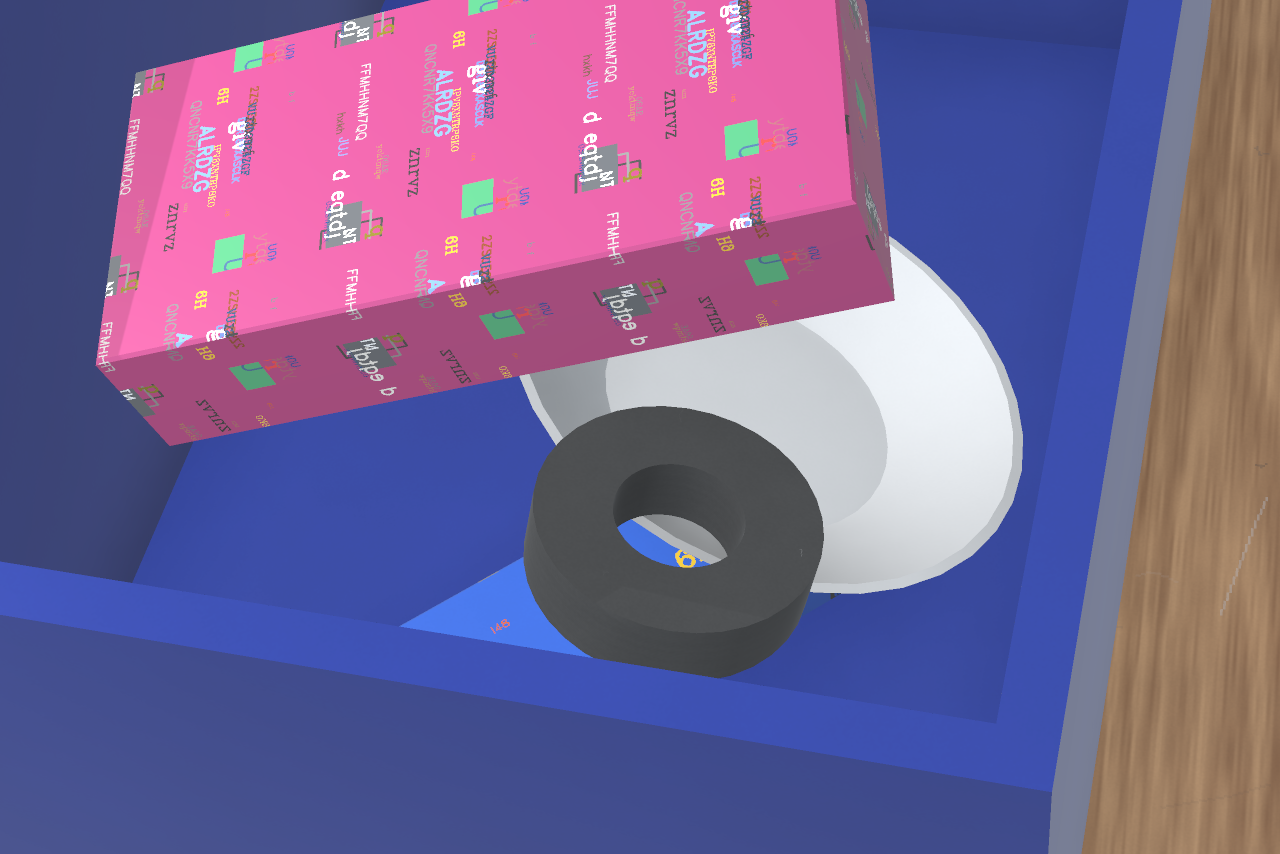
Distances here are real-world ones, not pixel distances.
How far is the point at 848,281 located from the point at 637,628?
0.095 metres

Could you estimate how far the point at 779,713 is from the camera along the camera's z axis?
0.403m

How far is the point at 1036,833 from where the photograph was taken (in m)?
0.402

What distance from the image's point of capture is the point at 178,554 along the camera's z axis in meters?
0.704

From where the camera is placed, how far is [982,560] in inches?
26.38

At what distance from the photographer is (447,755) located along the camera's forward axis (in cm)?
43.5

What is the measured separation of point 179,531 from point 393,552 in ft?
0.225

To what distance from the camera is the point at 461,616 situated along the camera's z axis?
0.637m

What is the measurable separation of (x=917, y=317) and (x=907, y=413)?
0.031 m

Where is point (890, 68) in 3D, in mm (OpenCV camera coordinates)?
(85, -122, 789)

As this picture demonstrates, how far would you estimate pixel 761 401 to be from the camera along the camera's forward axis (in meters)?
0.643

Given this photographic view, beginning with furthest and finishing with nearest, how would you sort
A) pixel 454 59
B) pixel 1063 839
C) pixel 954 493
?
pixel 954 493, pixel 454 59, pixel 1063 839

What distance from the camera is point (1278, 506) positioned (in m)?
0.673

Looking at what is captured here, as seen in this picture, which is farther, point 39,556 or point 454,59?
point 39,556

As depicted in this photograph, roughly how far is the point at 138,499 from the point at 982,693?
10.10 inches

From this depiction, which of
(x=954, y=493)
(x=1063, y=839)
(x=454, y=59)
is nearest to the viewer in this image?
(x=1063, y=839)

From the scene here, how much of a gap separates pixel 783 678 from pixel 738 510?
0.111 m

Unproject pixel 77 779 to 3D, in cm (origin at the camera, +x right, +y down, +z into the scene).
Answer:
(-11.9, 7.5, 49.1)

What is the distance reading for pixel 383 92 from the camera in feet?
1.751

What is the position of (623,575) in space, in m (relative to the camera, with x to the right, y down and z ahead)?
(-0.004, 0.034, 0.536)

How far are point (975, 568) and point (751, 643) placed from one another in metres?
0.149

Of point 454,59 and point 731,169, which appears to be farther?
point 454,59

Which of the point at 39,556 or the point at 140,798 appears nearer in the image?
the point at 140,798
